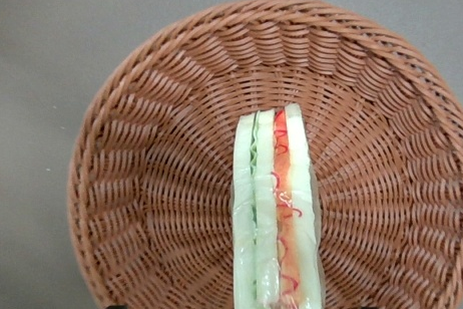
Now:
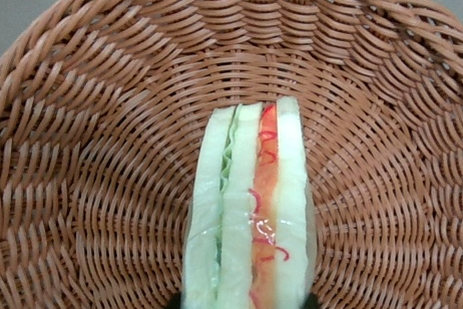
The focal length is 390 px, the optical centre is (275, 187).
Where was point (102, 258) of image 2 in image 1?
[167, 230]
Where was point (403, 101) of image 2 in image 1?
[378, 99]
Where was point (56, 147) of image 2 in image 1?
[131, 152]
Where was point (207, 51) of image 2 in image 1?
[232, 73]
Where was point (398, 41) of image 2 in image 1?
[367, 58]
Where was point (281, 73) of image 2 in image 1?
[286, 85]
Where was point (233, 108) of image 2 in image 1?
[253, 115]
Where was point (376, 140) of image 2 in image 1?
[361, 129]
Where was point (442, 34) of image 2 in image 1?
[398, 52]
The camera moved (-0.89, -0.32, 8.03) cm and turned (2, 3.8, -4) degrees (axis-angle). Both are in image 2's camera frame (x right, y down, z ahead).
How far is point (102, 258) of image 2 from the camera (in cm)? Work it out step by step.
In image 1: (167, 230)
Lens distortion: small
Without the rotation = (167, 230) rotated by (-2, -3.8, 4) degrees = (135, 236)
Parallax in x = 135 - 102 = 33 px
Pixels from centre = 135 - 275 = -140 px
Depth = (focal length · move right - pixels from centre · move ahead) / parallax = (390 · (-0.89) - (-140) · 8.03) / 33 = (-347.1 - (-1124.2)) / 33 = 777.1 / 33 = 23.5 cm
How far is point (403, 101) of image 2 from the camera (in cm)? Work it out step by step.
In image 1: (378, 99)
Lens distortion: small
Without the rotation = (378, 99) rotated by (-2, -3.8, 4) degrees = (355, 121)
Parallax in x = 355 - 403 = -48 px
Pixels from centre = 355 - 275 = 80 px
Depth = (focal length · move right - pixels from centre · move ahead) / parallax = (390 · (-0.89) - 80 · 8.03) / (-48) = (-347.1 - 642.4) / (-48) = -989.5 / (-48) = 20.6 cm
